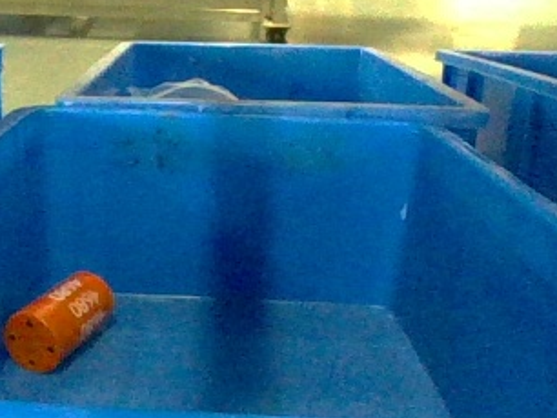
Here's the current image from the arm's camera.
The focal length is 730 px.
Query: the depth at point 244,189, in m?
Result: I'd say 0.583 m.
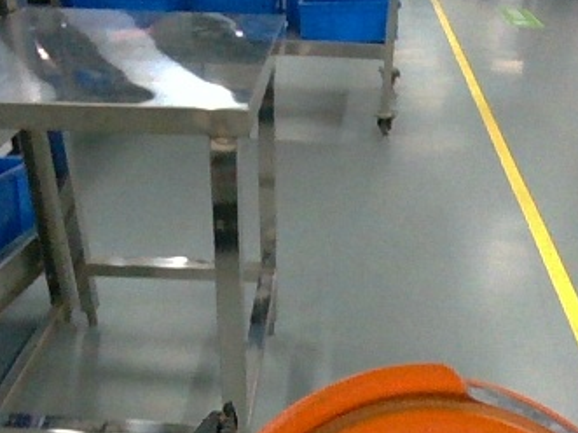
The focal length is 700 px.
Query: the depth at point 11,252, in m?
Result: I'd say 1.621 m.
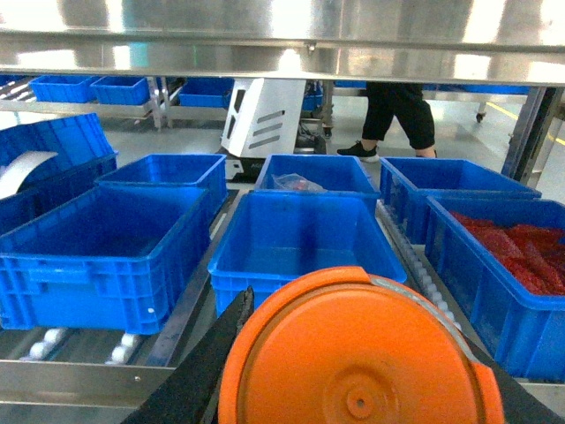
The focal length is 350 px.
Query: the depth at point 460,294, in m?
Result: I'd say 0.758 m.
